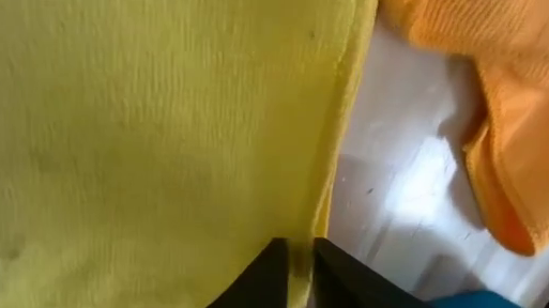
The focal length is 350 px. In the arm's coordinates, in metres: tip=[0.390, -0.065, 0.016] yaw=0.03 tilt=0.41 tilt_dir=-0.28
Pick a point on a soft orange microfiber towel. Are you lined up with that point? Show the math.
Soft orange microfiber towel: pixel (547, 190)
Spot straight below the gripper: (276, 225)
Gap right in the image ≈ 0.136 m
Gap up in the image ≈ -0.006 m (measured in the arm's xy plane; from this camera angle, the point appears above the landing spot)
Image right, in the arm's axes = (cos(yaw), sin(yaw)) = (cos(0.03), sin(0.03)) = (1.000, 0.030)
Image up, in the arm's axes = (-sin(yaw), cos(yaw)) = (-0.030, 1.000)
Move = gap right * image right + gap up * image up = 0.136 * (1.000, 0.030) + (-0.006) * (-0.030, 1.000) = (0.136, -0.002) m
Goal = tip + move = (0.390, -0.065) + (0.136, -0.002) = (0.526, -0.067) m
Distance to move = sqrt(0.136^2 + (-0.002)^2) = 0.136 m
Lined up (within 0.02 m)? 0.136 >= 0.02, so no
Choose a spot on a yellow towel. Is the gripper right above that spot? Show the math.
Yellow towel: pixel (133, 119)
Spot straight below the gripper: (276, 225)
Gap right in the image ≈ -0.042 m
Gap up in the image ≈ 0.042 m
Image right, in the arm's axes = (cos(yaw), sin(yaw)) = (cos(0.03), sin(0.03)) = (1.000, 0.030)
Image up, in the arm's axes = (-sin(yaw), cos(yaw)) = (-0.030, 1.000)
Move = gap right * image right + gap up * image up = -0.042 * (1.000, 0.030) + 0.042 * (-0.030, 1.000) = (-0.043, 0.041) m
Goal = tip + move = (0.390, -0.065) + (-0.043, 0.041) = (0.347, -0.024) m
Distance to move = sqrt((-0.043)^2 + 0.041^2) = 0.059 m
Lined up (within 0.02 m)? 0.059 >= 0.02, so no
